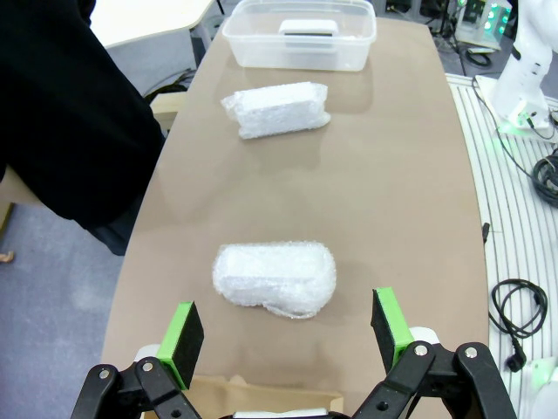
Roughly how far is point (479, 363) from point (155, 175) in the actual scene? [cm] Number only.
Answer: 58.8
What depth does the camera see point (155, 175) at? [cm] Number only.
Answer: 56.7
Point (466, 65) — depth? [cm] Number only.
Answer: 194.0
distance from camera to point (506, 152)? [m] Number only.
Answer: 0.652
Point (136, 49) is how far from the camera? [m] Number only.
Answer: 2.313
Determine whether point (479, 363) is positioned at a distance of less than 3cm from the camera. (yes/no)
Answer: no
